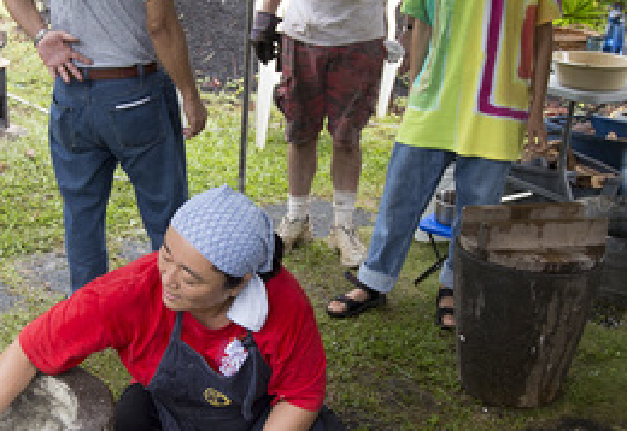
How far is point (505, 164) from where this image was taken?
13.6ft

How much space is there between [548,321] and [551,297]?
3.9 inches

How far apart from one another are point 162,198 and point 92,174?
29 cm

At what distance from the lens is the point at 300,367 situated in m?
2.46

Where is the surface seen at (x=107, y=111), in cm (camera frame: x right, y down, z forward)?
(-76, -39, 336)

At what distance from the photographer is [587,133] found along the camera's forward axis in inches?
242

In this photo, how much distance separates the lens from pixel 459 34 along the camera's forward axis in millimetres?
4029

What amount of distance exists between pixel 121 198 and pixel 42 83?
10.8ft

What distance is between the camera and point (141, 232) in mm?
5184

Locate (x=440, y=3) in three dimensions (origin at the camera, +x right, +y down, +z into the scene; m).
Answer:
(0.51, -0.89, 4.06)

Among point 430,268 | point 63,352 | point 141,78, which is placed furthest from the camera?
point 430,268

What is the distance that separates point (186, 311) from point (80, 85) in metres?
1.33

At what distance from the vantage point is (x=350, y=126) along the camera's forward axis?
4745 millimetres

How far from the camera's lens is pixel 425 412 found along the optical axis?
12.1 ft

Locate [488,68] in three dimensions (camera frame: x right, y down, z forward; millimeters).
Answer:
(693, -602, 4006)

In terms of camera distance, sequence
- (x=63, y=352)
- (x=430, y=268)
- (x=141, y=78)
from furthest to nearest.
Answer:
(x=430, y=268) → (x=141, y=78) → (x=63, y=352)

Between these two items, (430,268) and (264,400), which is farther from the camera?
(430,268)

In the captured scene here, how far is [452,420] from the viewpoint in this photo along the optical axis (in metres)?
3.65

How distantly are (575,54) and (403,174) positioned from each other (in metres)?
1.58

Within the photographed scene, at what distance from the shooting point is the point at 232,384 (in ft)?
8.20

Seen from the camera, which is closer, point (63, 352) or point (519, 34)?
point (63, 352)

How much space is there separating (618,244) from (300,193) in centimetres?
154
